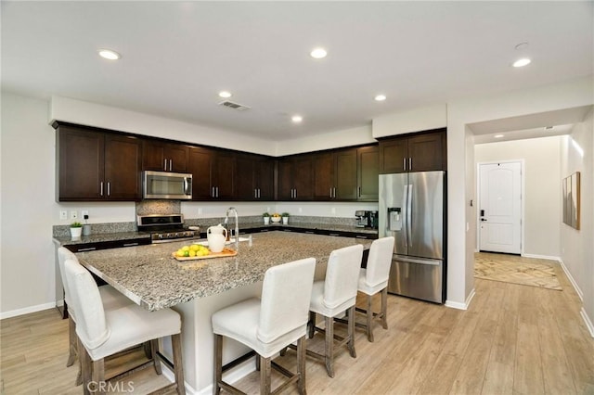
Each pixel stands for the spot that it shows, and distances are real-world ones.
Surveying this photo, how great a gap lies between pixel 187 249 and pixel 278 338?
3.25ft

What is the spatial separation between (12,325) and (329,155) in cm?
483

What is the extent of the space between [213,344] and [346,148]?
391cm

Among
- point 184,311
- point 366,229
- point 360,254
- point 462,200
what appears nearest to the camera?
point 184,311

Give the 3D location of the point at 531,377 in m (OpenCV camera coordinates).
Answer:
(1.82, 1.40, 2.28)

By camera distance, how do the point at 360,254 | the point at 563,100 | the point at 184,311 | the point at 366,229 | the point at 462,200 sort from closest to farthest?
the point at 184,311, the point at 360,254, the point at 563,100, the point at 462,200, the point at 366,229

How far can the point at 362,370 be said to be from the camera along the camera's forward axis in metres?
2.37

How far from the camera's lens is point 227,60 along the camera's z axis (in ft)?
8.54

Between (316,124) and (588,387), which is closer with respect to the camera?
(588,387)

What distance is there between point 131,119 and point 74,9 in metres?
2.35

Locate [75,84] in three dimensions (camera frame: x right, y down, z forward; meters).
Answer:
(-2.36, -1.20, 3.12)

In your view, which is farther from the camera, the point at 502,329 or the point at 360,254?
the point at 502,329

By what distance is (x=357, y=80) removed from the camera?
3.02 meters

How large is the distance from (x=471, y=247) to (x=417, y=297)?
105cm

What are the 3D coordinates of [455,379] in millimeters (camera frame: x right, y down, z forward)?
(1220, 1406, 2260)

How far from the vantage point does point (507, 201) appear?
7.01m

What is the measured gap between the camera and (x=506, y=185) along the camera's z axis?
23.0ft

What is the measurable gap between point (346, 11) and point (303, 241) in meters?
2.04

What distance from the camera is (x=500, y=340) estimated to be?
2.87m

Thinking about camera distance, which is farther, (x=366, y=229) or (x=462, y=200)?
(x=366, y=229)

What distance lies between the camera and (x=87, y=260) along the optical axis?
2209 millimetres

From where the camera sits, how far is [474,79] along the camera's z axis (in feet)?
9.78

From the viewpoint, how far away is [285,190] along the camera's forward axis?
19.7 ft
